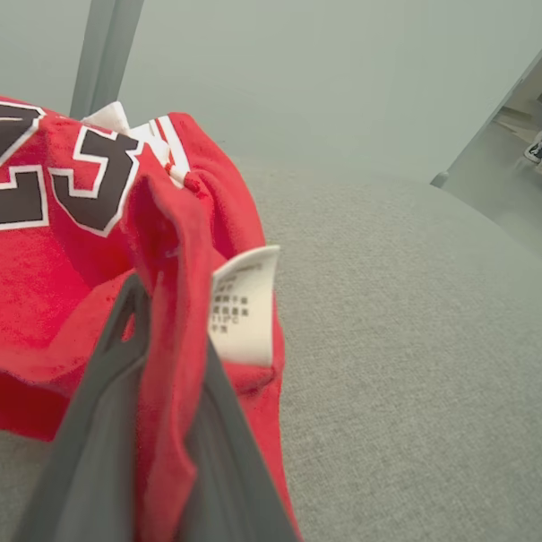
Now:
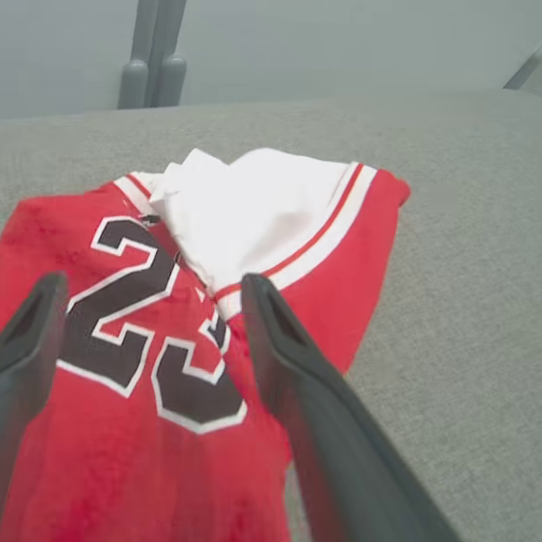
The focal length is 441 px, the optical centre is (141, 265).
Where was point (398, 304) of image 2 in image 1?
hidden
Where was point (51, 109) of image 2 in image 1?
out of view
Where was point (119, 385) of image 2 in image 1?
moved
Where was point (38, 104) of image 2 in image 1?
out of view
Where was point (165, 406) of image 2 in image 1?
moved
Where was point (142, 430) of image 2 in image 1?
moved
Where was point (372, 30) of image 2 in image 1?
[291, 131]
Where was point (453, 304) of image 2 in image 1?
[316, 295]
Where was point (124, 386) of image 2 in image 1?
moved
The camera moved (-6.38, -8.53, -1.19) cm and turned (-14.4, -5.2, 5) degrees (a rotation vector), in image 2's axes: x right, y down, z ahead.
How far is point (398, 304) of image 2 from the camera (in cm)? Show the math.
In image 1: hidden, so can't triangulate
Depth ~ 26.9 cm
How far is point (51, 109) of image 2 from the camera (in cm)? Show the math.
In image 1: out of view, so can't triangulate
Depth ~ 64.1 cm
